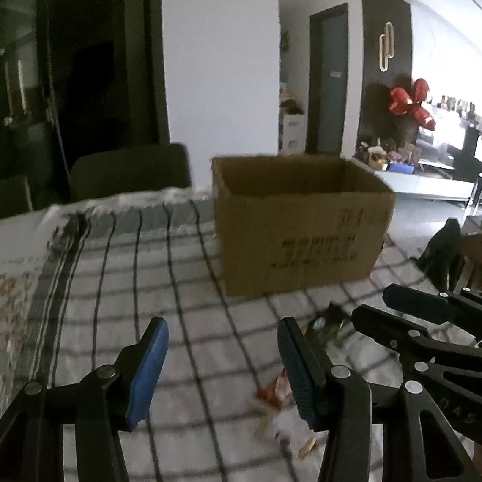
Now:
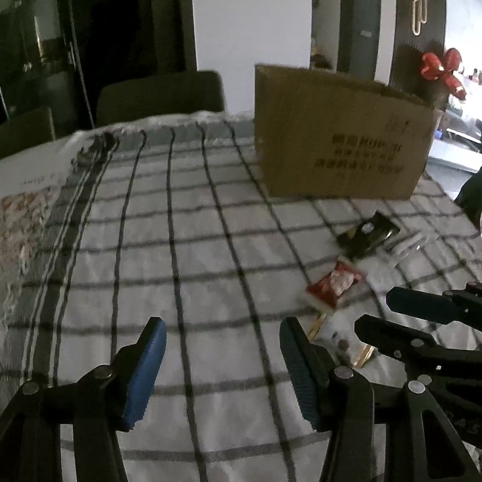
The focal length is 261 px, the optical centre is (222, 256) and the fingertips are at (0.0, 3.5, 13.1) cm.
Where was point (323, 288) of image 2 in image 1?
[268, 395]
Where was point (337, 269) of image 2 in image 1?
[282, 376]
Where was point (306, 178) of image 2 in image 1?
[261, 278]
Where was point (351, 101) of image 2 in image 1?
[299, 208]
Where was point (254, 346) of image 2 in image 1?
[209, 444]
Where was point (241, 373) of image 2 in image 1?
[199, 465]
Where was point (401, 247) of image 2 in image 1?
[351, 340]
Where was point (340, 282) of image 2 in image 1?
[284, 388]
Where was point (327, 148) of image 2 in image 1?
[278, 253]
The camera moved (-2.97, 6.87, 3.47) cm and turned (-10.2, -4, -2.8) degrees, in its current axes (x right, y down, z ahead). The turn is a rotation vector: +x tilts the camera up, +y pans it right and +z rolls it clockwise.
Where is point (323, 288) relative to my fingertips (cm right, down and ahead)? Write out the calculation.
Match in image 1: (268, 395)
Lens distortion: too large to triangulate
Depth ≈ 20.7 cm
Right of the camera ≈ 8.5 cm
Down from the camera ≈ 2.7 cm
Offset = (right, down, depth) - fingertips = (8.5, 2.7, 20.7) - (0.0, 3.5, 13.1) = (8.5, -0.8, 7.6) cm
Between the fingers? no
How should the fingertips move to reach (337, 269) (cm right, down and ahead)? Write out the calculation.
Match in image 1: (282, 376)
Lens distortion: too large to triangulate
Depth ≈ 22.0 cm
Right of the camera ≈ 10.4 cm
Down from the camera ≈ 1.2 cm
Offset = (right, down, depth) - fingertips = (10.4, 1.2, 22.0) - (0.0, 3.5, 13.1) = (10.4, -2.3, 8.9) cm
Between the fingers? no
